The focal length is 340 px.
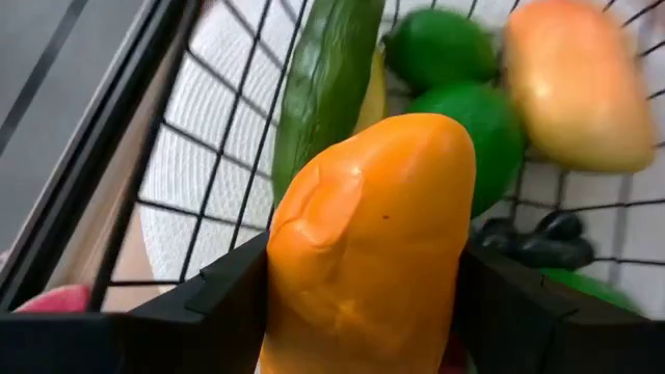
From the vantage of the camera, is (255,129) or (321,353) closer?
(321,353)

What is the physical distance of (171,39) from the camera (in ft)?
0.91

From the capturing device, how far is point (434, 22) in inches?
7.12

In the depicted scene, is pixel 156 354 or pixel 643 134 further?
pixel 643 134

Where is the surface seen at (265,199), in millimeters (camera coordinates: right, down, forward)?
(-49, 7, 236)

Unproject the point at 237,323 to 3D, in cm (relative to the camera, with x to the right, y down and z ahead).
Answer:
(-2.1, 2.9, 7.2)

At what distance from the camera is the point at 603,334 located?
5.0 centimetres

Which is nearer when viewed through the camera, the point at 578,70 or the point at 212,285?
the point at 212,285

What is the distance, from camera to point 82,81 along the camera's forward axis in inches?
54.02

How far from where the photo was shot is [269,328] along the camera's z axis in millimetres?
90

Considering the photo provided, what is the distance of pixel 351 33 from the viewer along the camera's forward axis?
164 millimetres

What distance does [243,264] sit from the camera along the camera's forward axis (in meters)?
0.08

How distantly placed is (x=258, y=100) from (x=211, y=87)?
41mm

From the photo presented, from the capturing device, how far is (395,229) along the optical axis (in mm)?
76

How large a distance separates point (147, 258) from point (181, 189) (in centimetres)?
5.5

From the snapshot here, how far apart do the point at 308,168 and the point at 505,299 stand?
56 millimetres

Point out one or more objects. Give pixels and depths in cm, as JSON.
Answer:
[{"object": "smooth orange-yellow toy fruit", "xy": [364, 249], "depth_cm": 7.6}]

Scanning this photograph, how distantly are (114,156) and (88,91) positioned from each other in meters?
1.43
